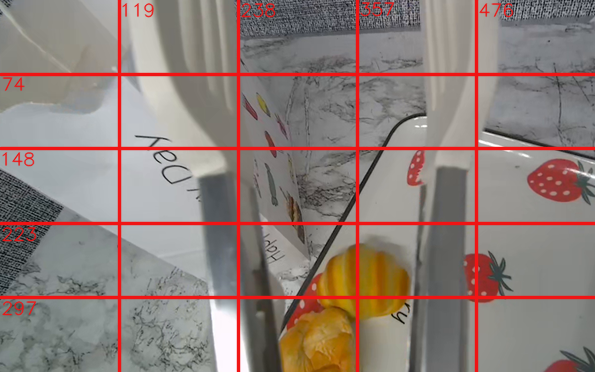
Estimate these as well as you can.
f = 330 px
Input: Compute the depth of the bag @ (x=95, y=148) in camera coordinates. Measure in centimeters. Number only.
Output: 22.6
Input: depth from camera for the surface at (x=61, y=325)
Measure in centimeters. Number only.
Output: 49.1
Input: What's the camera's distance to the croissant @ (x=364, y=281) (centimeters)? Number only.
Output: 30.4
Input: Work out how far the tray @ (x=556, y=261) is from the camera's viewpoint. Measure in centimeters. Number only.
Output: 28.2
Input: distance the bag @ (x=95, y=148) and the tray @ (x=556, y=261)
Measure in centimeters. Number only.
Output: 38.4
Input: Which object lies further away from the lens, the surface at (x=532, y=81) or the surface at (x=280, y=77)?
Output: surface at (x=280, y=77)
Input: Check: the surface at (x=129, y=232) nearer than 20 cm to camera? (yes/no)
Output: no
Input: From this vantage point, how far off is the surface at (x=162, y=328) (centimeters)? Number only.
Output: 42.6
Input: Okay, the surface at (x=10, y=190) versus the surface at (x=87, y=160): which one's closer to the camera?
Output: surface at (x=87, y=160)
